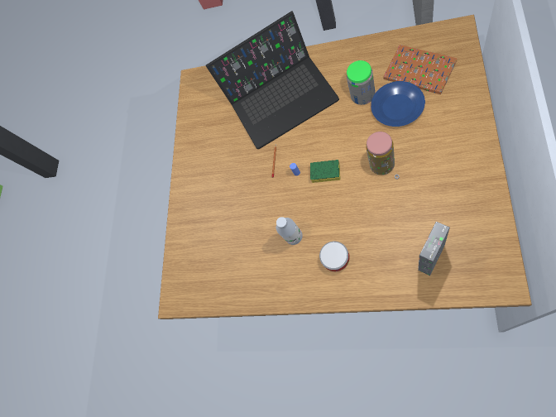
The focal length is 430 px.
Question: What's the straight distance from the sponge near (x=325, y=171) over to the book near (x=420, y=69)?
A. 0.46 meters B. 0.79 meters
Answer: A

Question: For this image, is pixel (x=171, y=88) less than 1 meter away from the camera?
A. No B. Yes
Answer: A

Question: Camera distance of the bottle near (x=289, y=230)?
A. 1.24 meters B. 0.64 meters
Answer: A

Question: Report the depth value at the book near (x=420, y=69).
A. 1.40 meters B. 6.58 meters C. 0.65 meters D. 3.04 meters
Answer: A

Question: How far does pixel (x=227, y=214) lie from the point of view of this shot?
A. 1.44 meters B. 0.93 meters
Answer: A

